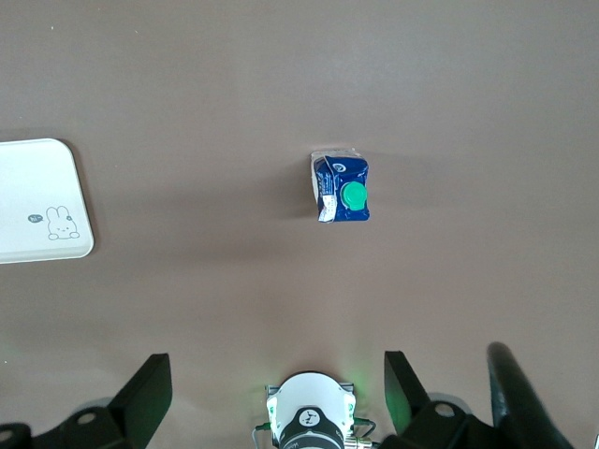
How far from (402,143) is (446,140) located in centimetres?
7.5

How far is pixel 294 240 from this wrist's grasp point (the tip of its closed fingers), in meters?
0.508

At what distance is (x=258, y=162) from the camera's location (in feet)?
2.070

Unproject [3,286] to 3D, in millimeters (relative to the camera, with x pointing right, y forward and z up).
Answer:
(-591, 710, -120)

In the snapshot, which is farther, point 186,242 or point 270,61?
point 186,242

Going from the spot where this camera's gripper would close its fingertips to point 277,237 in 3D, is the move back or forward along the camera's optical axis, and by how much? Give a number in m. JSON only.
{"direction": "forward", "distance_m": 0.505}

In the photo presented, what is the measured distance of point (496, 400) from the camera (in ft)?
0.484

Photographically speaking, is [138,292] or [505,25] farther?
[138,292]

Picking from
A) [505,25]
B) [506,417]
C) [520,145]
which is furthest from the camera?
[520,145]

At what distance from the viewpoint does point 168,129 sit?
61.8cm

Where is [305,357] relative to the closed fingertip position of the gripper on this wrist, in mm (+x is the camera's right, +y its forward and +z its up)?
(18, 579, -211)

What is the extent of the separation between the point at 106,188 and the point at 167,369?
23.58 inches

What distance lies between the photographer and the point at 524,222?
0.651m

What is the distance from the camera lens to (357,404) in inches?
30.51

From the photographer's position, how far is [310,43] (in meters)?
0.576

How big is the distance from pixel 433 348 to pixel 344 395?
8.16 inches

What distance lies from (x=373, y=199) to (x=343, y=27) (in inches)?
11.21

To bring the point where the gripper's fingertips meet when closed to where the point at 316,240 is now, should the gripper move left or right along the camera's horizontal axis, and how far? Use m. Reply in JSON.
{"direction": "right", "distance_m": 0.038}

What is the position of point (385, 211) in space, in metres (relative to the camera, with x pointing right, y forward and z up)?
(0.149, 0.651, 0.025)

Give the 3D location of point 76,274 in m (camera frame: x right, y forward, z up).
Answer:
(-0.440, 0.700, -0.095)

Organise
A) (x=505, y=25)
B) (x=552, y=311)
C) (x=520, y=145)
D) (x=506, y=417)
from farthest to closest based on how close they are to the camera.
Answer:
1. (x=552, y=311)
2. (x=520, y=145)
3. (x=505, y=25)
4. (x=506, y=417)

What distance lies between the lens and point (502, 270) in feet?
2.226

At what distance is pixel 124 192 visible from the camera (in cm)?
65.0

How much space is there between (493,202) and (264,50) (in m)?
0.473

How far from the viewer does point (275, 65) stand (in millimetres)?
586

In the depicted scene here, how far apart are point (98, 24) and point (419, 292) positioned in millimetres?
722

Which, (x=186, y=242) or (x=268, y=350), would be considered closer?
(x=186, y=242)
